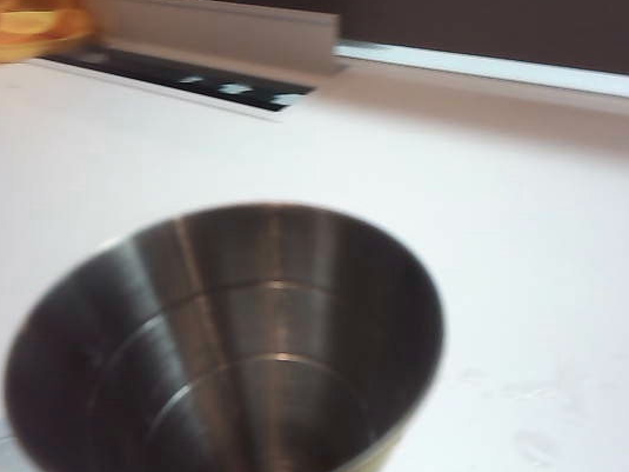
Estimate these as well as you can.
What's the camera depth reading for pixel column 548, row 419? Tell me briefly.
It's about 197 millimeters away.
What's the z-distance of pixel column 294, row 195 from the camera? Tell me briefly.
I'd estimate 340 millimeters.
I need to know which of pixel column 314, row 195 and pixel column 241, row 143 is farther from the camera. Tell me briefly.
It would be pixel column 241, row 143.
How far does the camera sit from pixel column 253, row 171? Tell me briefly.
Its depth is about 370 millimeters.
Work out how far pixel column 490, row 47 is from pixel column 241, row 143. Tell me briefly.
Approximately 218 millimeters.
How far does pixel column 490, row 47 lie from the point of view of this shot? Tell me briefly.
About 435 millimeters.
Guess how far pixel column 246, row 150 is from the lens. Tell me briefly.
About 395 millimeters.
